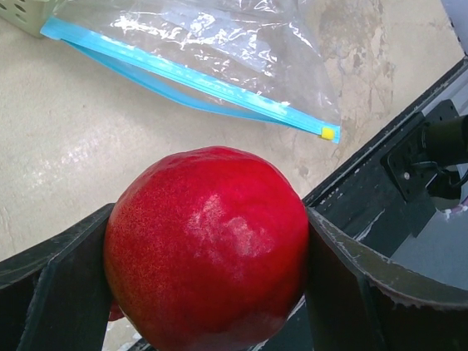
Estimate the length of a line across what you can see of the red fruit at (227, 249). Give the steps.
True span ≈ 6.4 cm
Endpoints: (104, 249), (306, 249)
Span in the image = 306 - 104 = 202 px
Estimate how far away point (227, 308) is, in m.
0.100
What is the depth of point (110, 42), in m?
0.265
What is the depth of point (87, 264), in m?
0.104
